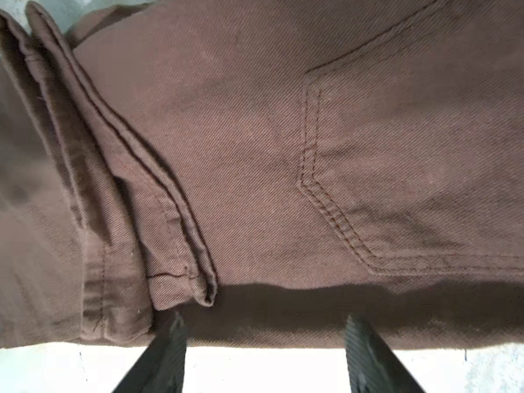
The TCP, moving up or down in the tool frame to center on the stitched back pocket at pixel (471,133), needs to go 1.6 inches up.
With respect to the gripper tips, the lateral displacement of the stitched back pocket is 3.5 inches right.
The approach-axis offset between the TCP and the stitched back pocket is 2.2 inches.
